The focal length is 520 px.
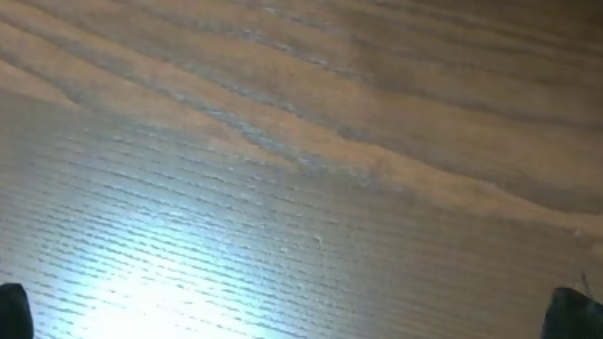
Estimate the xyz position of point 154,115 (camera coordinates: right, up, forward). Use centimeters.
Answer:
(-7.0, 2.6, 24.3)

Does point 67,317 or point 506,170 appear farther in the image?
point 67,317

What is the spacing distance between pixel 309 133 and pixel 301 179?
0.022 meters

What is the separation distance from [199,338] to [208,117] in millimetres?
107

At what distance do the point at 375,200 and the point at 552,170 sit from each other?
0.263 ft

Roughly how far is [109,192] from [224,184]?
57 mm

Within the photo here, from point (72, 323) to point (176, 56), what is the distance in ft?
0.464

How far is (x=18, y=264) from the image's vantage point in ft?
0.837

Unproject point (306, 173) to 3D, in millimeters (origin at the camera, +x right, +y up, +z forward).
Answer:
(2, -2, 242)

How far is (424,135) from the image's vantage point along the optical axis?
237 mm

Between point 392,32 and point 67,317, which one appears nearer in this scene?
point 392,32

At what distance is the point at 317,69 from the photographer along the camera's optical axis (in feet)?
0.775

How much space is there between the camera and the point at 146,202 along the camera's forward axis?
0.813 feet

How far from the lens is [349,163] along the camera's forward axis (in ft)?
0.788

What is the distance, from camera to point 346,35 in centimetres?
23.4

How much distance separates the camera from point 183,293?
252 millimetres

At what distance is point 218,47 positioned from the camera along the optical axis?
0.779 ft

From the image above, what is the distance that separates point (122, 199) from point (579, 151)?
212mm

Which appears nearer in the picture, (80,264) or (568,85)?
(568,85)

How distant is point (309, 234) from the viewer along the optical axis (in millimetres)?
245

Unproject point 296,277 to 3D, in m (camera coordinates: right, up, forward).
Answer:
(-0.002, -0.050, 0.248)
